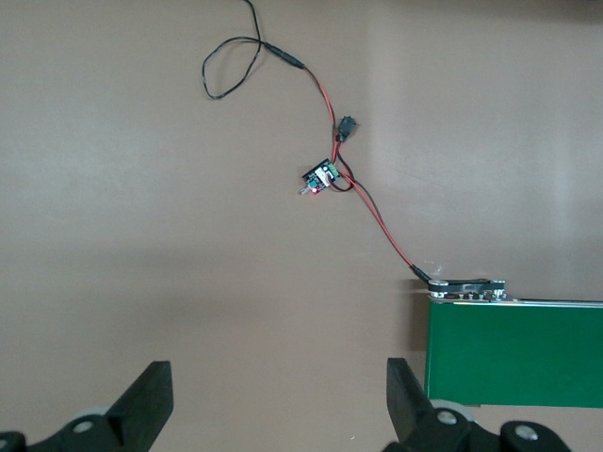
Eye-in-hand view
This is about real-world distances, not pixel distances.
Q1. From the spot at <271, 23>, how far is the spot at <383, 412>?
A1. ~0.646m.

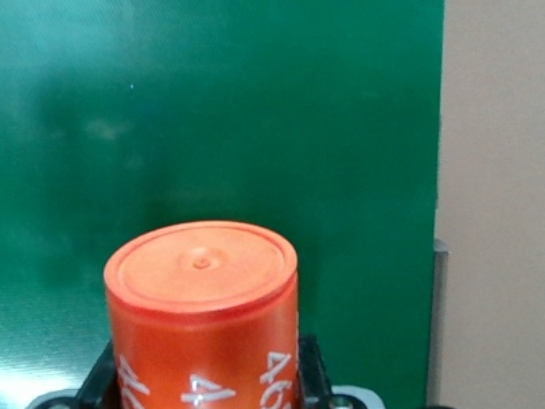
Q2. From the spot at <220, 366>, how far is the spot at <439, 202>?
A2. ~0.173m.

